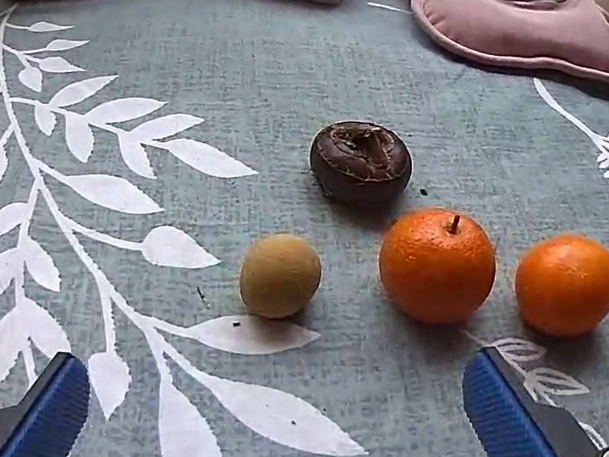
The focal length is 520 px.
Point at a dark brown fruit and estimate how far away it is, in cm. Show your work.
Position in the image: (363, 163)
Edge pixels: (310, 164), (411, 164)
Span in pixels = 411 - 310 = 101 px
True span ~ 4.0 cm
Depth = focal length * true span / span in pixels = 520 * 4.0 / 101 = 20.6 cm
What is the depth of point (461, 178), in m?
0.227
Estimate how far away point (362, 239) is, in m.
0.199
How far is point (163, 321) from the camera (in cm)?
16.7
